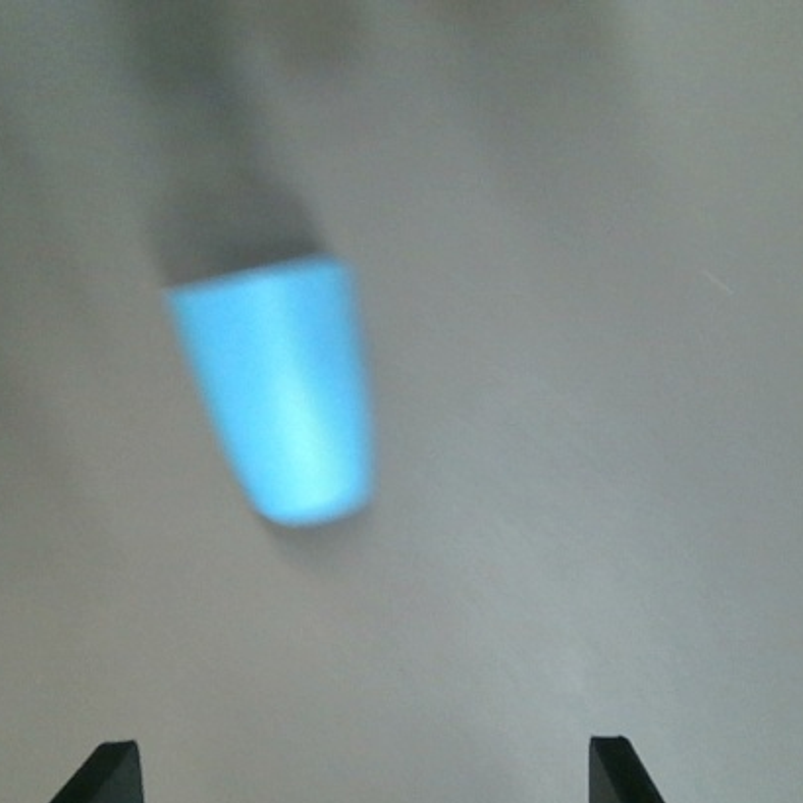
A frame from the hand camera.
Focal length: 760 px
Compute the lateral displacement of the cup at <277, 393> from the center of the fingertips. 45 mm left
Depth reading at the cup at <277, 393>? 313 mm
